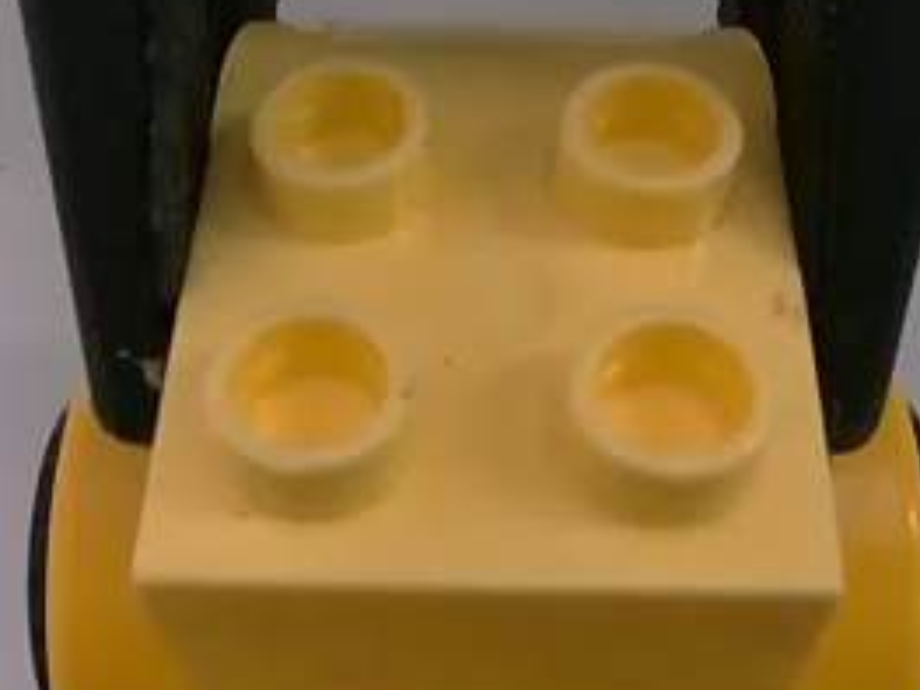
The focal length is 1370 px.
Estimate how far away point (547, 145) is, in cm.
7.8
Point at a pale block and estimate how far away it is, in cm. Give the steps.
Position in the image: (491, 327)
Endpoints: (166, 383), (816, 383)
Size in pixels = 816 - 166 = 650 px
True size ≈ 3.3 cm
Depth = focal length · true size / size in pixels = 1370 · 3.3 / 650 = 7.0 cm
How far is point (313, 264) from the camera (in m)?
0.074
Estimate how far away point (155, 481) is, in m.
0.066
